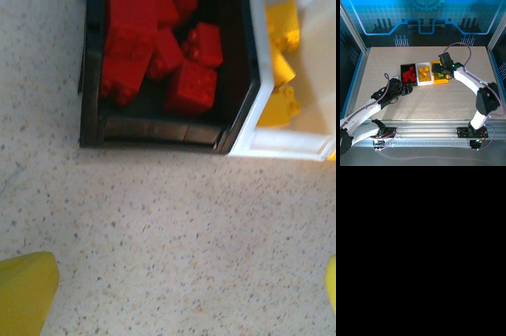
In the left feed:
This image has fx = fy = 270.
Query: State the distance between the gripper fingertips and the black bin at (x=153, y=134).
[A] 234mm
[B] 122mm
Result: B
